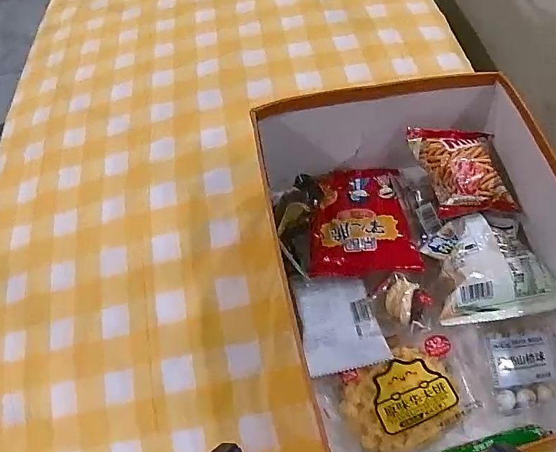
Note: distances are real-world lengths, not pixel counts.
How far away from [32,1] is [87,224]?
5.355ft

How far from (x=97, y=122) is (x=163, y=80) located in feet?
0.311

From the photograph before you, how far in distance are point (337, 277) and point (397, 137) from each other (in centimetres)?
14.2

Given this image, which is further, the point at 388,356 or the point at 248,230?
the point at 248,230

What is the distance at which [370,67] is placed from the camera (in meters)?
0.612

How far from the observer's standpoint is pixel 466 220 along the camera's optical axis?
41.7 centimetres

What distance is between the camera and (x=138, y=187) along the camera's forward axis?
0.549 m

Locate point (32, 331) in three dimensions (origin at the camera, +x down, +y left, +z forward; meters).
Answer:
(0.090, 0.239, 0.472)

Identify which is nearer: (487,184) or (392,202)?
(487,184)

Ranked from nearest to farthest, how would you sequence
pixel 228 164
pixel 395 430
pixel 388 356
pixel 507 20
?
pixel 395 430 → pixel 388 356 → pixel 228 164 → pixel 507 20

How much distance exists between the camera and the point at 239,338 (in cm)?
43.9

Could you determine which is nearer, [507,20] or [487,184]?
[487,184]

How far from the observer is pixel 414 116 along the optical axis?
1.499 feet

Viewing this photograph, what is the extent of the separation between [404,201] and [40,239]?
37.1 cm

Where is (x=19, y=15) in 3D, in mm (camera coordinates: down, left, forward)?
(-792, 952, 1679)

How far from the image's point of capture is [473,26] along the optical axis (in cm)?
93.0

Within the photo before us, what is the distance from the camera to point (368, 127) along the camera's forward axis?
46.0cm

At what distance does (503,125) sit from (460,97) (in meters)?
0.046

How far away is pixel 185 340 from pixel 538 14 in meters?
0.715

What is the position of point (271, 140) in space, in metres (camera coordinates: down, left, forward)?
(-0.073, 0.007, 0.455)

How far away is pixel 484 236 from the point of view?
402mm

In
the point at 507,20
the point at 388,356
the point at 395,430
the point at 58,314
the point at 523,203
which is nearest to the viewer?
the point at 395,430

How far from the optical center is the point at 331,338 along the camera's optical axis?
40.1 centimetres
